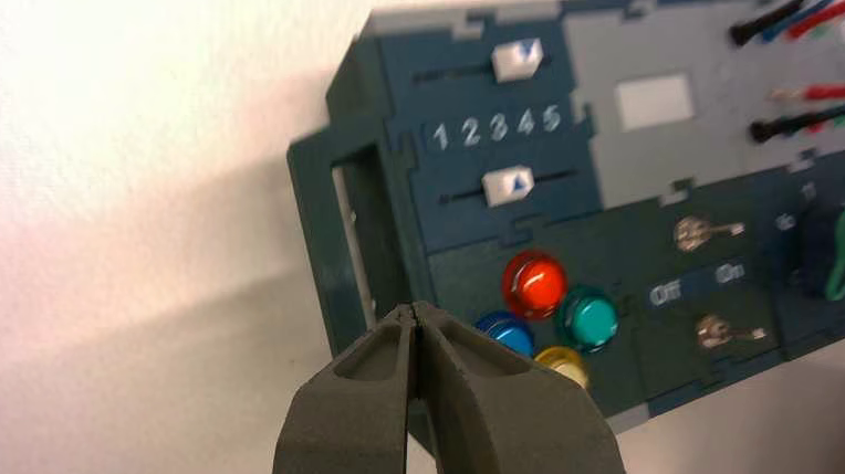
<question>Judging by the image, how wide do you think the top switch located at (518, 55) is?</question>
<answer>about 23 millimeters</answer>
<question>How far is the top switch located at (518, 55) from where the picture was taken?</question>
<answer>about 216 millimeters</answer>
